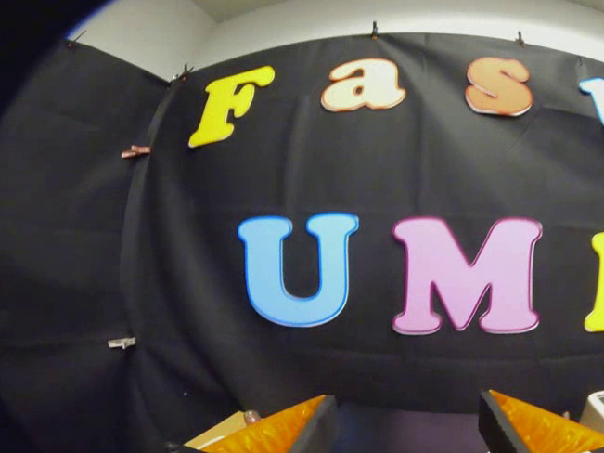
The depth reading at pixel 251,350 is 0.810 m.
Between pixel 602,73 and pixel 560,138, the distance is 0.457 m.
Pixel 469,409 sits 0.529 m from the camera.
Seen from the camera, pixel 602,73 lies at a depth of 0.477 m.
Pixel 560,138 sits 0.542 m from the camera.
